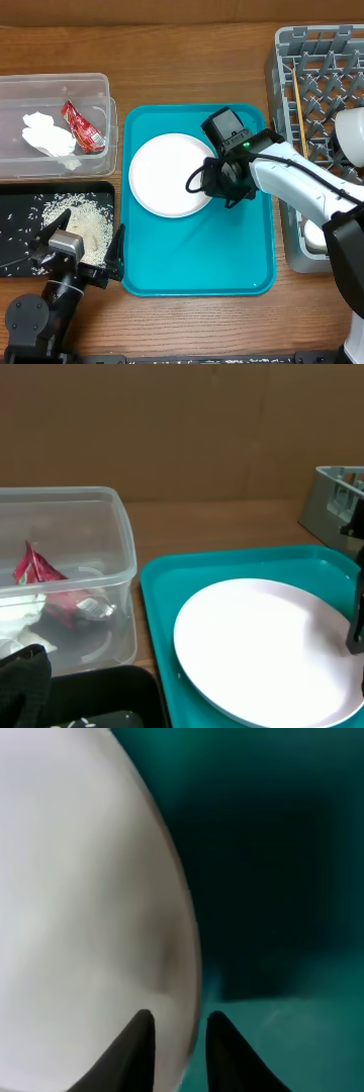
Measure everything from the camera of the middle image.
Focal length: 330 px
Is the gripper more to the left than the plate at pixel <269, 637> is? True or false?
True.
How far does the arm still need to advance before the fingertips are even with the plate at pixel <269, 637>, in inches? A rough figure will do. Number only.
8
